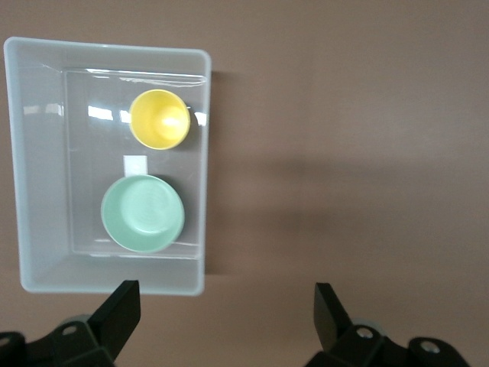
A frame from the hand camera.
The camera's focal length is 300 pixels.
Q: What is the forward (approach-axis) distance from the jaw tips to the cup located at (143, 213) (meters)? Reply in plain English.
A: Depth-wise, along the approach, the cup located at (143, 213) lies in front of the fingers by 0.321 metres.
Q: Side offset from my fingertips to the cup located at (143, 213) (meters)? Reply in plain English.
A: The side offset from the fingertips to the cup located at (143, 213) works out to 0.160 metres to the left.
